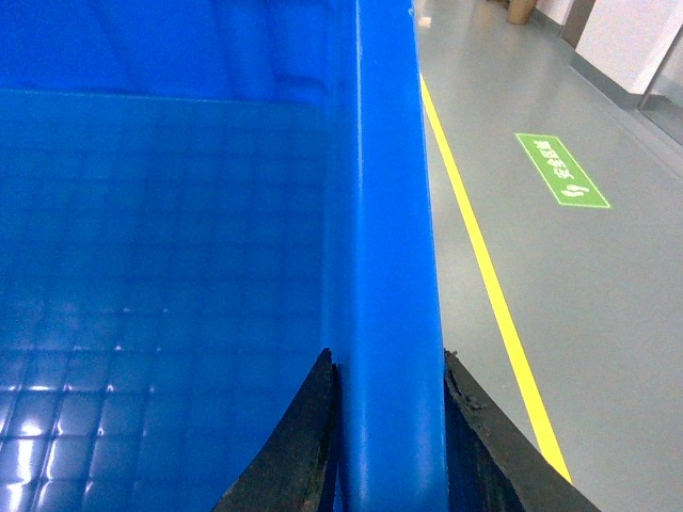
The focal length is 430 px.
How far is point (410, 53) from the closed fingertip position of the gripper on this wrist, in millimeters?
74

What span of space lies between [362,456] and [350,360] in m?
0.016

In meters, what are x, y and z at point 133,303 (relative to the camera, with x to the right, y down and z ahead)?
(-0.118, 0.021, 0.231)

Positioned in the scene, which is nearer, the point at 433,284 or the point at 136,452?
the point at 433,284

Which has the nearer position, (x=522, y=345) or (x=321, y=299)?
(x=321, y=299)

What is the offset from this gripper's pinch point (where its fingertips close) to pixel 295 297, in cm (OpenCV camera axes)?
(-4.0, -0.4, 13.9)

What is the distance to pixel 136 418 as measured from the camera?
0.210 meters

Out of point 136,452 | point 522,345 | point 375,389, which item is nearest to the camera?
point 375,389

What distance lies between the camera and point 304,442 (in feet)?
0.226

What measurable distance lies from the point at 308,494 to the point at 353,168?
6.1 cm

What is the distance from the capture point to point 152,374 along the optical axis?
218 millimetres

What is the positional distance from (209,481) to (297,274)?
0.372 ft

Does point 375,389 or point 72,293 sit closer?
point 375,389

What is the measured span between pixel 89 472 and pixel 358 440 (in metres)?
0.194

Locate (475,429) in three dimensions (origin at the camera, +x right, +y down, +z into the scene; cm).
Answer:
(2.0, 2.7, 6.9)

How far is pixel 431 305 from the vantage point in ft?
0.254

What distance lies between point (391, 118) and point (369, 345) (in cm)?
4.9

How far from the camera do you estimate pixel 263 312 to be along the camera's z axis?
0.233 metres

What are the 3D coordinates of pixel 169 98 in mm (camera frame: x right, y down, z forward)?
(-118, -109, 277)

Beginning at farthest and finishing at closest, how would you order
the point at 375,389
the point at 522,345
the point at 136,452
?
the point at 522,345
the point at 136,452
the point at 375,389

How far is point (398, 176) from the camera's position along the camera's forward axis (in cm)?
8.6

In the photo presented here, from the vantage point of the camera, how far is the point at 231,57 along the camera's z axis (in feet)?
0.814

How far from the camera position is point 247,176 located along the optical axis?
265 mm

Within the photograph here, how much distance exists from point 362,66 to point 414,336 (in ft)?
0.191

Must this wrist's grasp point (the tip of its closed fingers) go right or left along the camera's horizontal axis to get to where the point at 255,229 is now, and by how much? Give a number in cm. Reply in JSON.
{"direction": "left", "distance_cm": 6.5}

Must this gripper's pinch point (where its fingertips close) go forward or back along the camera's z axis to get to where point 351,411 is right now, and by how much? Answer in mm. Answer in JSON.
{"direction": "back", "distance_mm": 28}

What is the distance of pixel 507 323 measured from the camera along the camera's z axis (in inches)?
52.23
